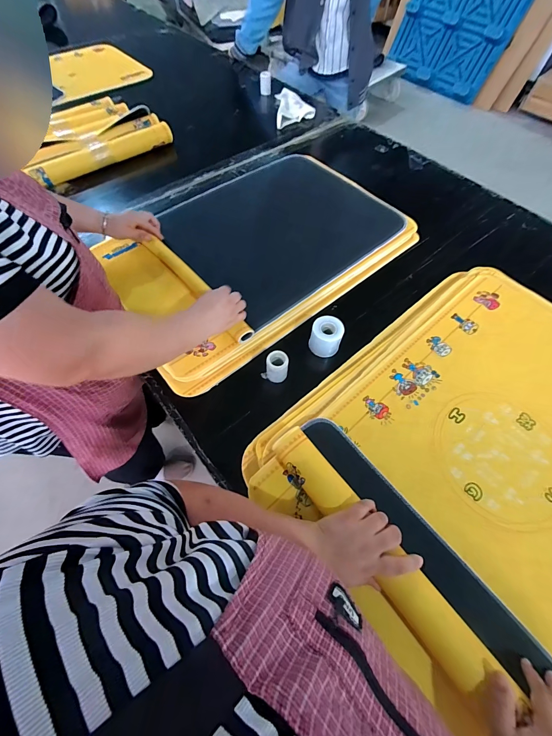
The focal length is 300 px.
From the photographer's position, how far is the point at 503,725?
339mm

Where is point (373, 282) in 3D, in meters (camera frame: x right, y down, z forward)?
(0.258, -0.226, 0.788)

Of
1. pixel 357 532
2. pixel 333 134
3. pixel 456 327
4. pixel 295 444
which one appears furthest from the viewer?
pixel 333 134

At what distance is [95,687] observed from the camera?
14.0 cm

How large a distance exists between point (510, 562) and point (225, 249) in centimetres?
103.9

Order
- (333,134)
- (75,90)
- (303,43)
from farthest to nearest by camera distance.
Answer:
(303,43) → (75,90) → (333,134)

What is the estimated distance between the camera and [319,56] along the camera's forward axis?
5.048 feet

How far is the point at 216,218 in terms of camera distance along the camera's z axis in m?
0.97

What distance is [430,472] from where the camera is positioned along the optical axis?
1.774ft

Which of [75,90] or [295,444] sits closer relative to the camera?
[295,444]

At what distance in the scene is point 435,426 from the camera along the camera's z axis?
1.901 feet

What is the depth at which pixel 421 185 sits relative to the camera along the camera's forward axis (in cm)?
101.2

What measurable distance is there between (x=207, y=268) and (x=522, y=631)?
1.08 meters

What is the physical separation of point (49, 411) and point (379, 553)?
57.4 centimetres

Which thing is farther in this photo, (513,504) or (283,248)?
(283,248)

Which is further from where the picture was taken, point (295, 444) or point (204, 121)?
point (204, 121)

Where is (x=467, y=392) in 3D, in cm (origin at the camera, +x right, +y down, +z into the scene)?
(39.3, 5.1, 61.6)

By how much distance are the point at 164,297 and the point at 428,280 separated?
0.69 m

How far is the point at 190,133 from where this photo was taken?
3.829 ft

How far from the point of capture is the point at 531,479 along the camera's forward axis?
1.782 feet

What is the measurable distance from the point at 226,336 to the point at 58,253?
1.096ft

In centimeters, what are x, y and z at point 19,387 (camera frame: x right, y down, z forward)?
(-39.1, 2.9, 45.5)

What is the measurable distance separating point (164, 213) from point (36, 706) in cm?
99.3
